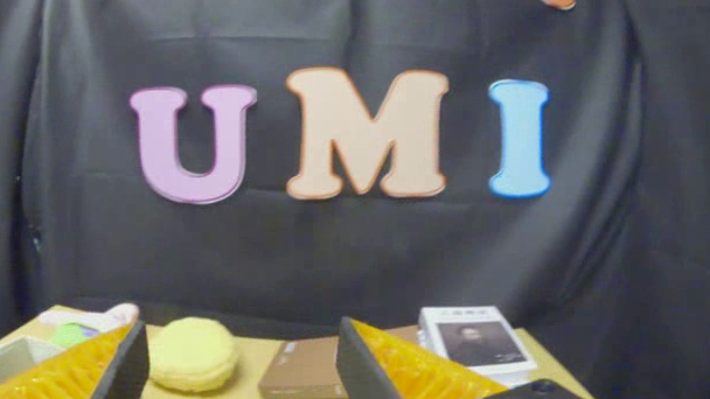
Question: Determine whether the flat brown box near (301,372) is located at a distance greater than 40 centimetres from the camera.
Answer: yes

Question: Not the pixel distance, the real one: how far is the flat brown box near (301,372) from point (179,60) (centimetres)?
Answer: 82.4 centimetres

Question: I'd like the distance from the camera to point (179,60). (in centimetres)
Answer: 79.6 centimetres

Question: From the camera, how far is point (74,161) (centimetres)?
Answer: 79.1 centimetres

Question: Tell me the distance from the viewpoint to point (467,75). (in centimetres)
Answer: 83.2 centimetres

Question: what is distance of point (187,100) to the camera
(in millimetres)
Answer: 807 millimetres

